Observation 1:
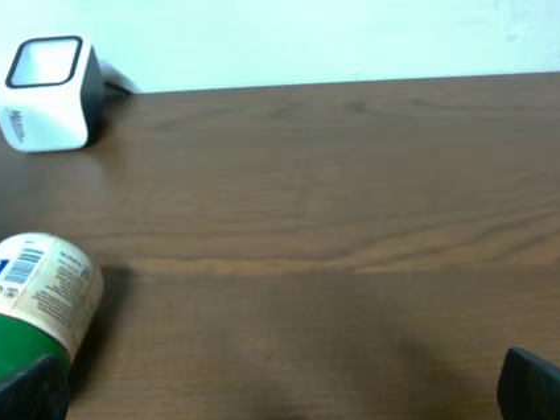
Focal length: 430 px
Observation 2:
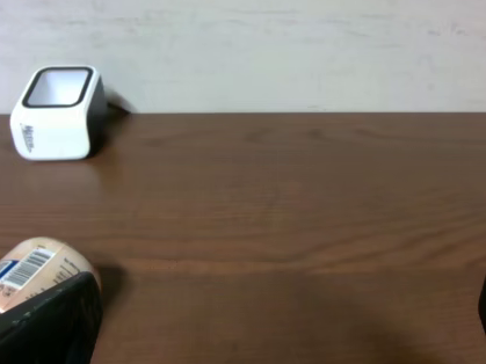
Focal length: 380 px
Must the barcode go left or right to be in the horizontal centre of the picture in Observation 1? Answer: Right.
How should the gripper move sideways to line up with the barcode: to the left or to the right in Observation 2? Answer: Left.
